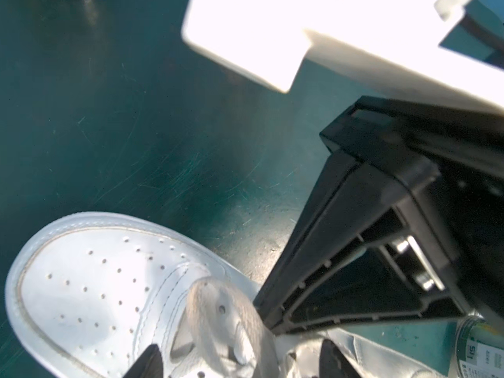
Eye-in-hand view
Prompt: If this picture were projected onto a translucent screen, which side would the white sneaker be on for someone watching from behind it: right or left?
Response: right

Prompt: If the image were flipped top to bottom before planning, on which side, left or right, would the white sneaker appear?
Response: left

